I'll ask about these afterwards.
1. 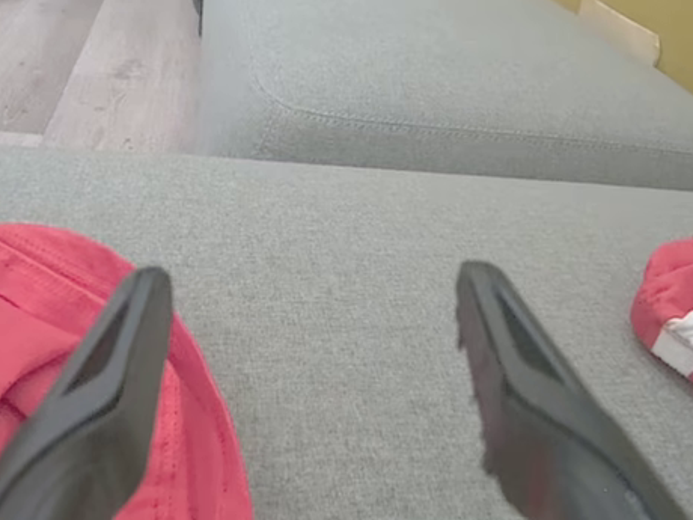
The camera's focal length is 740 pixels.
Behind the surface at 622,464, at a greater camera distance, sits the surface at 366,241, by 30 cm.
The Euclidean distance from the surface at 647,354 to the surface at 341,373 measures 14 cm.
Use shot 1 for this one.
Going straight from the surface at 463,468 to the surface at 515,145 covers 48 cm.
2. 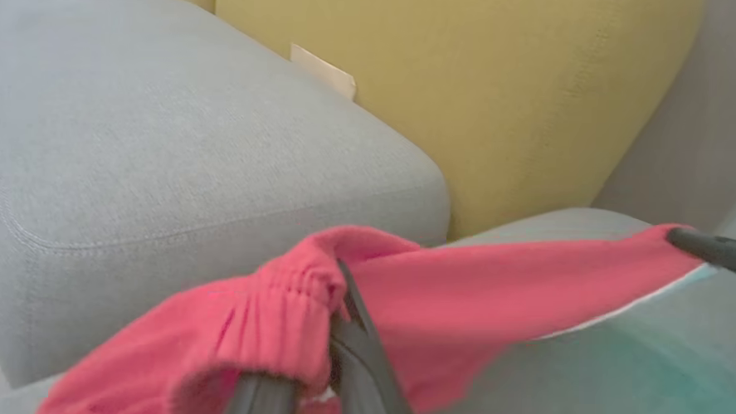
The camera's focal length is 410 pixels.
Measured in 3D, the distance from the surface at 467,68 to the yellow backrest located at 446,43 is 6 cm.
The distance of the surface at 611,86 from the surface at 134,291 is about 60 cm.
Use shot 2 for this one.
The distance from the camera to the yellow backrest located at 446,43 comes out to 64 cm.
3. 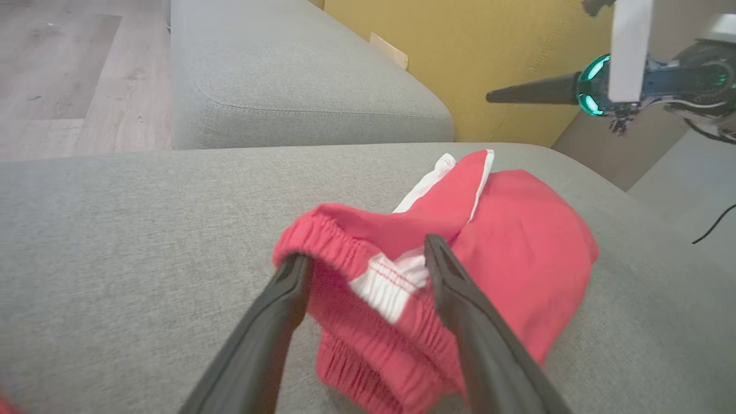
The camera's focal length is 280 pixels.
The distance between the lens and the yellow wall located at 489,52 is 61 cm.
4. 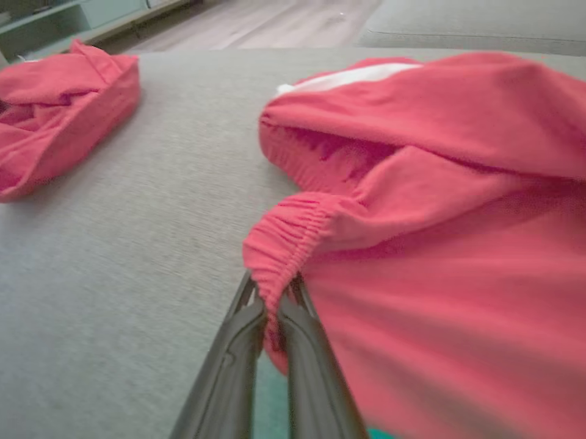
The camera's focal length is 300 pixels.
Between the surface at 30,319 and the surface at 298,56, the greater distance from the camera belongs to the surface at 298,56.
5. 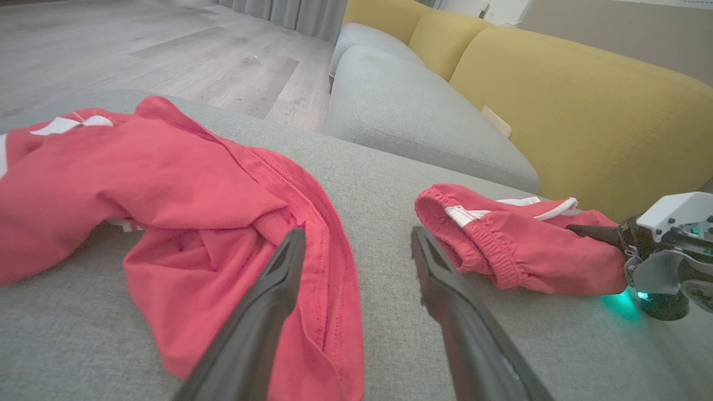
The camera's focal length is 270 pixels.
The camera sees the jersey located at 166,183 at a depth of 16 cm.
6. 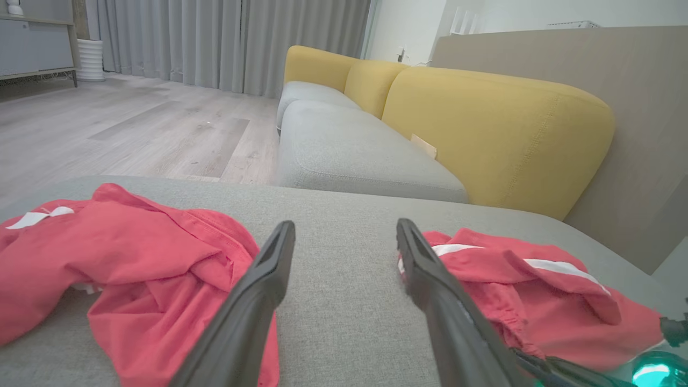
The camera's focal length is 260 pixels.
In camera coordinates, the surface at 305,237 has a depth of 33 cm.
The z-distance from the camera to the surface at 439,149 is 104 cm.
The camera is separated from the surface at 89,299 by 21 cm.
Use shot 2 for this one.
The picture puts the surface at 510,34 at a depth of 57 cm.
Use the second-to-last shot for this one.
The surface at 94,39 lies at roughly 126 cm from the camera.
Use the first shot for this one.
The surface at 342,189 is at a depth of 44 cm.
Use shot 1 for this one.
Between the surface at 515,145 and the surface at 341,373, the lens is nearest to the surface at 341,373.
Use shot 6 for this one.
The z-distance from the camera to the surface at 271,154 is 163 cm.
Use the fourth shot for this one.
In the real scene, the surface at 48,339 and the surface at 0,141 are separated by 20 cm, point to point.
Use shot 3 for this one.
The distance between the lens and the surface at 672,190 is 78 cm.
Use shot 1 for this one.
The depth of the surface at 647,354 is 33 cm.
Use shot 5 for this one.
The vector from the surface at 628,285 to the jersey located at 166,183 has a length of 42 cm.
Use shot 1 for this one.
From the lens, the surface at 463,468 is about 26 cm away.
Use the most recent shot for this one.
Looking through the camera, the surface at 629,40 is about 71 cm away.
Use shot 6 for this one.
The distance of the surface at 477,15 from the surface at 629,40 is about 120 cm.
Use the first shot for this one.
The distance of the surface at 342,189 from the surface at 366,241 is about 7 cm.
